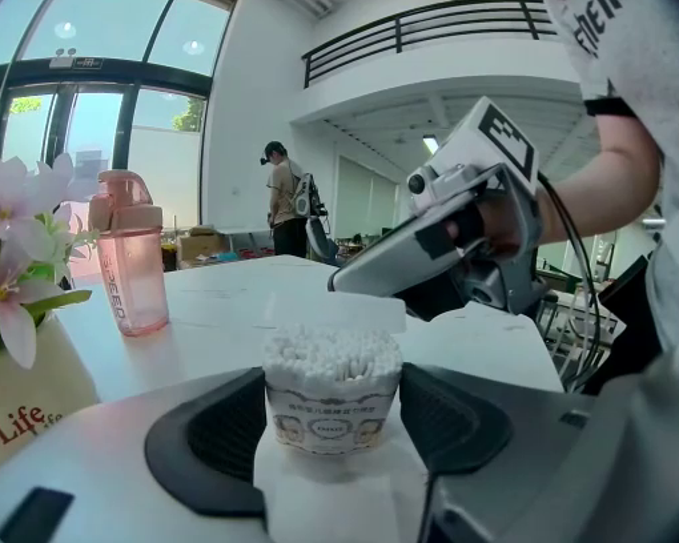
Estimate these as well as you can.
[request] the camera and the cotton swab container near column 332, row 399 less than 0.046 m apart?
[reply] Nope
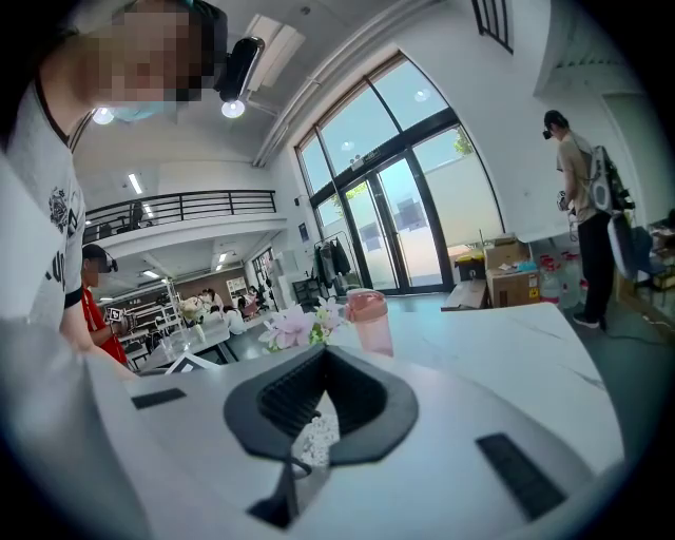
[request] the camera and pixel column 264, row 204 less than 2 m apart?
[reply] Nope
